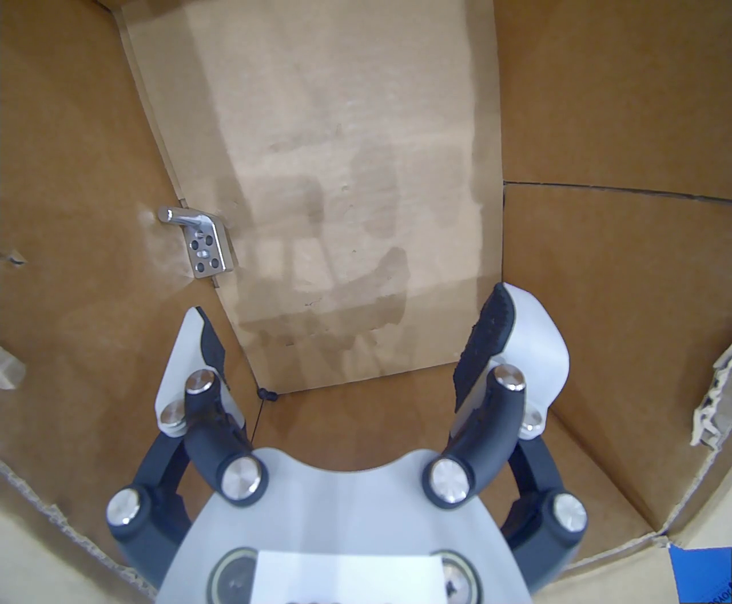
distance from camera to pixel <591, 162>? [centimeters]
Looks like 11.5 cm.
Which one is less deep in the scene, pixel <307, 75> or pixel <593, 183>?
The closer one is pixel <593, 183>.
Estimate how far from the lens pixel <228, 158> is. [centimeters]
Close to 17.1 cm.
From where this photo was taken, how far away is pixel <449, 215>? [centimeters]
About 19.2 cm from the camera.
